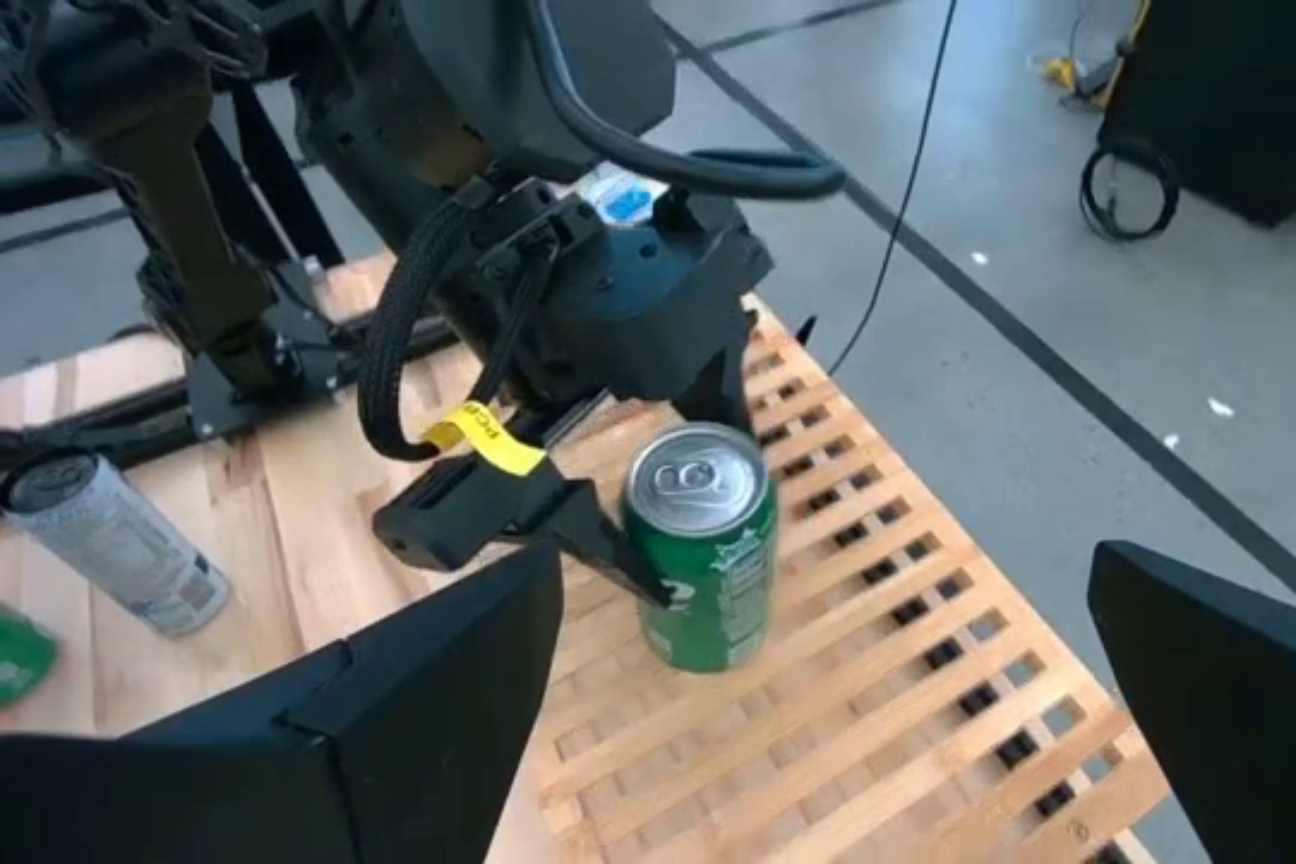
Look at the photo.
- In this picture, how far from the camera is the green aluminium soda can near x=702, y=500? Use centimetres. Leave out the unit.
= 30.0
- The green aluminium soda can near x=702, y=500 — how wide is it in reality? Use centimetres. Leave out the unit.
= 5.4
